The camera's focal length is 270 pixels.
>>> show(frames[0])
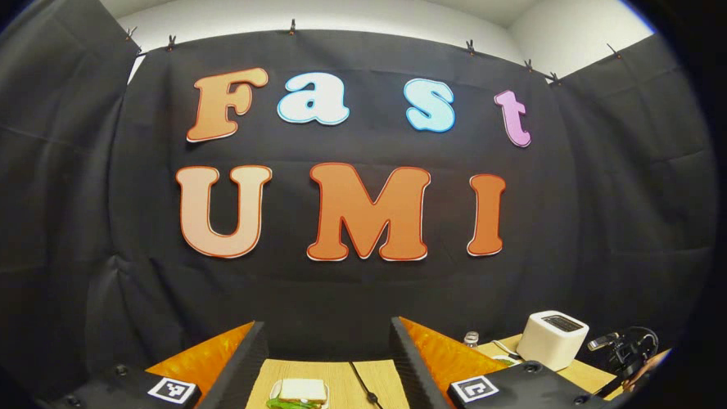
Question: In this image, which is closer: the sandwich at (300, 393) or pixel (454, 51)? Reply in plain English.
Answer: The sandwich at (300, 393), it seems.

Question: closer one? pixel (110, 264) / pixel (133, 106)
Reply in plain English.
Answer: The closer one is pixel (110, 264).

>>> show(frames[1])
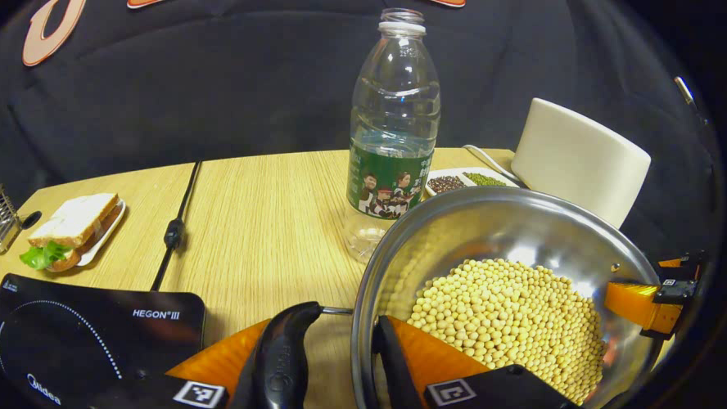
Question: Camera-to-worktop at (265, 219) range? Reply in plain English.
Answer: Around 27.3 cm.

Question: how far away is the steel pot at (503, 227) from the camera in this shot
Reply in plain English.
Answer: Approximately 19.2 cm.

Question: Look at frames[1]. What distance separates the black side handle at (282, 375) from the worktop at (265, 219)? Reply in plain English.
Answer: Roughly 22.3 cm in a straight line.

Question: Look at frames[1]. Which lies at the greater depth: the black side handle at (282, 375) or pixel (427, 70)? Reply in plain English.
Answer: Farther: pixel (427, 70)

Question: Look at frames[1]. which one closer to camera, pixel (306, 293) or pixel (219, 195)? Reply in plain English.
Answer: Should be pixel (306, 293).

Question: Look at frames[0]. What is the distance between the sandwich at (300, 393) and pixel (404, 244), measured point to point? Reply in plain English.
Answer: Roughly 54.0 cm in a straight line.

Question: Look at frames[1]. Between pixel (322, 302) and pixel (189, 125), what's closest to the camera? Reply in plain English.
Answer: The nearer one is pixel (322, 302).

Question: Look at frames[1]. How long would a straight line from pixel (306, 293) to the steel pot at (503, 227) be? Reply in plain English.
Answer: Just about 17.1 cm.

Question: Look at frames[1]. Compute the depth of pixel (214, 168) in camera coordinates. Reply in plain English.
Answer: Looks like 37.1 cm.

